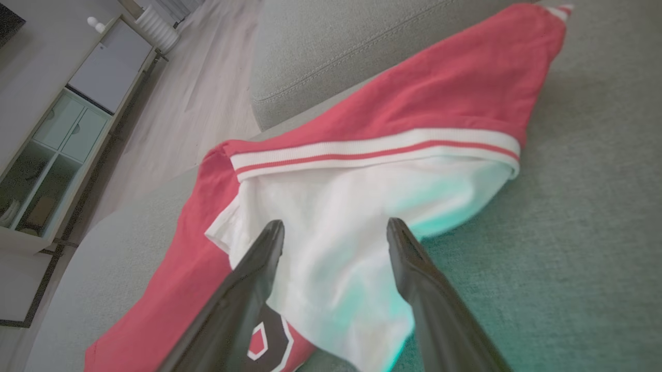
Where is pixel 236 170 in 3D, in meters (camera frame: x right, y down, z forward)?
(-0.060, -0.023, 0.161)

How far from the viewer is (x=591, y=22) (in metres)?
0.152

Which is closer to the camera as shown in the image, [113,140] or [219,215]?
[219,215]

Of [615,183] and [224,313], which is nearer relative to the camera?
[224,313]

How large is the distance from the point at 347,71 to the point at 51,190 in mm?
2243

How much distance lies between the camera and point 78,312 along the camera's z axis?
1.065ft

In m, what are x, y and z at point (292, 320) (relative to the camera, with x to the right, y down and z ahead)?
(-0.020, 0.058, 0.130)

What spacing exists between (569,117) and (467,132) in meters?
0.068

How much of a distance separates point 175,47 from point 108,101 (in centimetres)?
103.3

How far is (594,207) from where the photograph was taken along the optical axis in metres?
0.111

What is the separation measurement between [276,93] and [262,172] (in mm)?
289

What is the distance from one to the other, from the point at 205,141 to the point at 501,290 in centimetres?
132.9

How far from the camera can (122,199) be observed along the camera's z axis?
56.95 inches

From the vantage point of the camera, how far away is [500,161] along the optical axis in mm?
115

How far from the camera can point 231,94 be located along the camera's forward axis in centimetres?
127.7

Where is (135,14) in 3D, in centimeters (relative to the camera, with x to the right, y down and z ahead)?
(-185.0, -182.1, 229.4)

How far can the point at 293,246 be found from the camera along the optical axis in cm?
14.1

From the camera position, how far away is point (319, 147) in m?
0.146

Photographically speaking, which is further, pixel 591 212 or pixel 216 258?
pixel 216 258

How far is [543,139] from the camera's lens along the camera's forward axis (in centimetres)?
13.5

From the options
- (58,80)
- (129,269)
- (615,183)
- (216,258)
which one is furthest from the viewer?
(58,80)

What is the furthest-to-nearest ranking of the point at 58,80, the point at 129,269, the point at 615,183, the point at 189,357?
1. the point at 58,80
2. the point at 129,269
3. the point at 615,183
4. the point at 189,357

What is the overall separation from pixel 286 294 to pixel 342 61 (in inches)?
12.76
